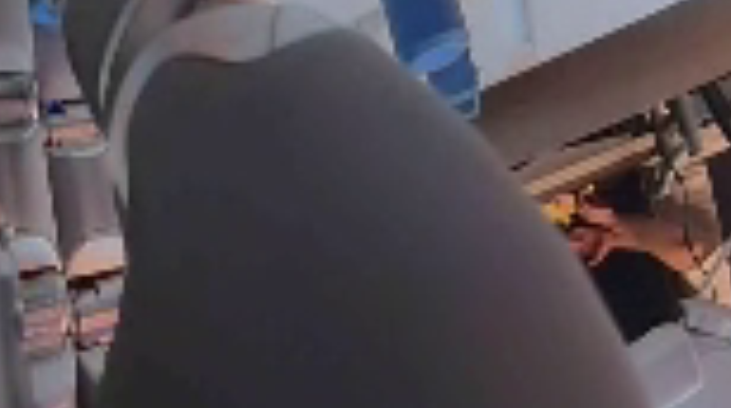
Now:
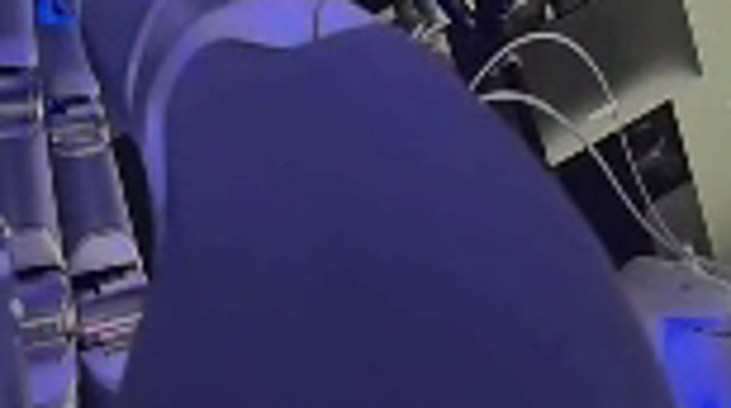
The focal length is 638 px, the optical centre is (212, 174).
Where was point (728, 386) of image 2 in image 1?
out of view
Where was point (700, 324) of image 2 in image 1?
out of view
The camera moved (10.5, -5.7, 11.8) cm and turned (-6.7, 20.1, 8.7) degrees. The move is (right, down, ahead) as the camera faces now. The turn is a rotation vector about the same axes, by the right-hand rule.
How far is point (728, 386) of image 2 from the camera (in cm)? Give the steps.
Match in image 1: out of view, so can't triangulate
Estimated depth ≈ 36.9 cm
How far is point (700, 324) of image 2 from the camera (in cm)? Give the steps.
Match in image 1: out of view, so can't triangulate
Estimated depth ≈ 38.8 cm
